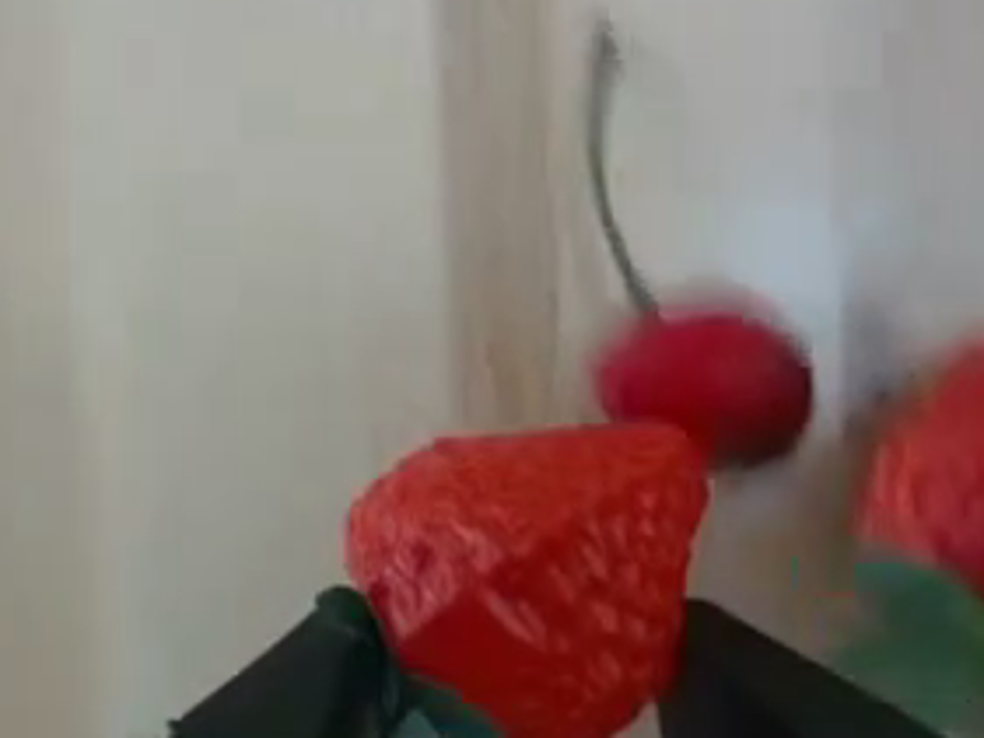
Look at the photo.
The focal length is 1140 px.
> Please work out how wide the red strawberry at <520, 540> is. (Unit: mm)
approximately 32 mm
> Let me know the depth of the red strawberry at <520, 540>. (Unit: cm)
approximately 9.7 cm
